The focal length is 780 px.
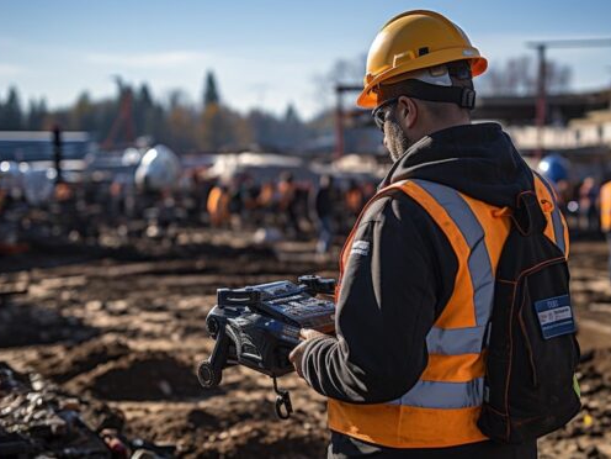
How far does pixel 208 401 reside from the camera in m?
7.23

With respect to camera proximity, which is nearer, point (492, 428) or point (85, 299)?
point (492, 428)

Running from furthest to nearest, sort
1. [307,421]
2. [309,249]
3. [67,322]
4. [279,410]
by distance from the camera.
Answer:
[309,249] > [67,322] > [307,421] > [279,410]

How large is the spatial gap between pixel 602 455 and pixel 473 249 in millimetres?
4171

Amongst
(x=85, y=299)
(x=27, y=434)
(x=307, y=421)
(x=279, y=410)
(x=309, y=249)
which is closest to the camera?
(x=279, y=410)

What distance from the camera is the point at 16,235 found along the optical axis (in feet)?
65.6

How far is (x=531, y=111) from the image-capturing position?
1472 inches

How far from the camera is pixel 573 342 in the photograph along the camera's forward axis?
245cm

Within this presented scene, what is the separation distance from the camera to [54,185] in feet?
93.8

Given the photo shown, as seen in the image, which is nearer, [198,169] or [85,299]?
[85,299]

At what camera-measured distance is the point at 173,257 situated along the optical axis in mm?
18044

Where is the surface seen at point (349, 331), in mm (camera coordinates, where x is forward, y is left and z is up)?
(2139, -120, -278)

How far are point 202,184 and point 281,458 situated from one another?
26.2 metres

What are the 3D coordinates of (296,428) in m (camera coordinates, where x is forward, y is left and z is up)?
(6.10, 0.07, -1.55)

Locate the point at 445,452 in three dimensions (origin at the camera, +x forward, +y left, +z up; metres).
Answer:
(2.26, -0.41, -0.65)

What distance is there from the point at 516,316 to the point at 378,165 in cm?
3058

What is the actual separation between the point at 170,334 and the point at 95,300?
11.1 feet

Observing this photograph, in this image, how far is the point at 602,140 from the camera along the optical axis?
31.0m

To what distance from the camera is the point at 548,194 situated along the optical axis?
8.36ft

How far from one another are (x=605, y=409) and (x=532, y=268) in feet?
16.3

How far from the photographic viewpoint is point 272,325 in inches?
99.4

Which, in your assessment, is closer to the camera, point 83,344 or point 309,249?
point 83,344

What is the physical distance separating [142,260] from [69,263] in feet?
5.58
